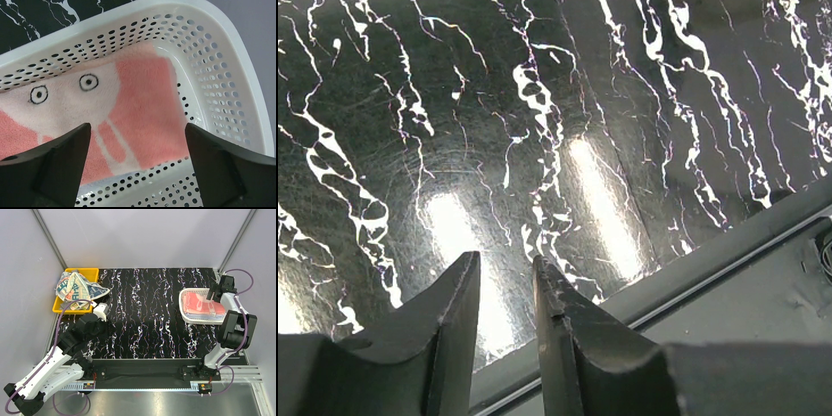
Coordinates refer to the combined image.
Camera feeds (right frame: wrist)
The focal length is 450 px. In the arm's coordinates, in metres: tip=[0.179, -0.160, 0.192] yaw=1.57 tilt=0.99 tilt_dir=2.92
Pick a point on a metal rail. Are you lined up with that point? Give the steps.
Metal rail: pixel (782, 236)
Where the gripper would land if lowered straight down: (427, 252)
Gap right in the image ≈ 0.346 m
Gap up in the image ≈ 0.019 m
Image right, in the arm's axes = (cos(yaw), sin(yaw)) = (cos(1.57), sin(1.57)) = (0.001, 1.000)
Image up, in the arm's axes = (-sin(yaw), cos(yaw)) = (-1.000, 0.001)
Move = gap right × image right + gap up × image up = 0.346 × (0.001, 1.000) + 0.019 × (-1.000, 0.001) = (-0.019, 0.346) m
Target = tip + move = (0.179, -0.160) + (-0.019, 0.346) = (0.160, 0.186) m
Distance to move = √((-0.019)² + 0.346²) = 0.347 m
Lined up (within 0.02 m)? 0.347 ≥ 0.02, so no
